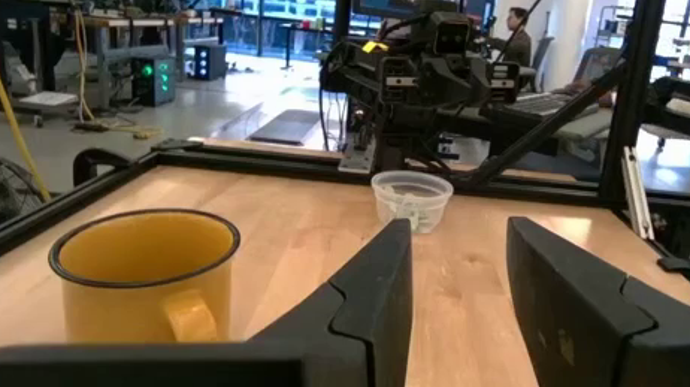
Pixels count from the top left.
Input: Please give the horizontal and the vertical move that line up the jaws with the mug at (141,263).
A) right: 21.7cm; up: 15.3cm
B) left: 21.7cm; down: 15.3cm
C) left: 21.7cm; up: 15.3cm
D) right: 21.7cm; down: 15.3cm
Output: B) left: 21.7cm; down: 15.3cm
Input: how much further forward from the gripper tips to the mug at (141,263)
A) 12.1cm
B) 38.9cm
C) 21.7cm
Output: C) 21.7cm
